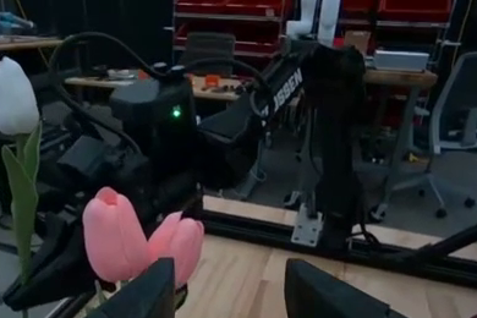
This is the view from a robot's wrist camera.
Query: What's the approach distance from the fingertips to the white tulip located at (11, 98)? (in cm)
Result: About 16.5 cm.
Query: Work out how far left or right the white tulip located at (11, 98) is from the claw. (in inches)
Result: Left by 5.2 in.
